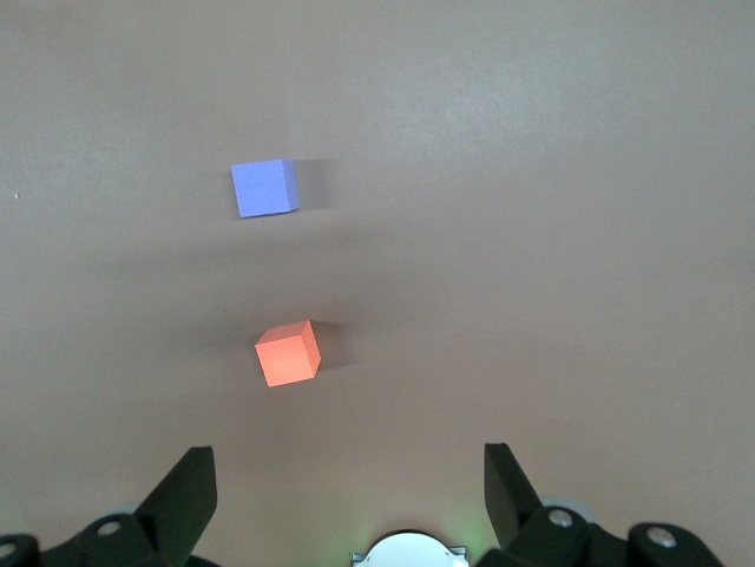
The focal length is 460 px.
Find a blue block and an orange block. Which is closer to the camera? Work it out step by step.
Blue block: pixel (266, 183), depth ≈ 52.3 cm
Orange block: pixel (287, 349), depth ≈ 58.0 cm
Comparison: 52.3 < 58.0
Closer: blue block
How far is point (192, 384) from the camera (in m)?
0.661
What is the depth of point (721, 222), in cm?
58.3
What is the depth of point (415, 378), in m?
0.651
